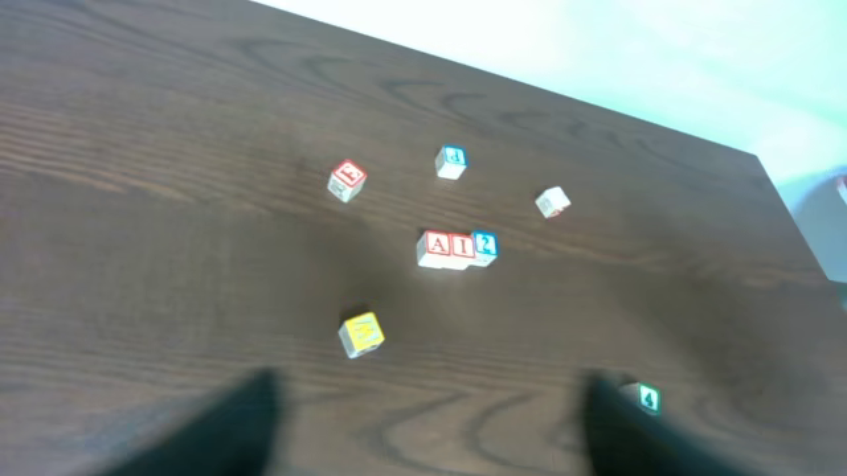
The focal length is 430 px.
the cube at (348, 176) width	4.2 centimeters
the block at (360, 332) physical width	3.6 centimeters
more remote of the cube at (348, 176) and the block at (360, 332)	the cube
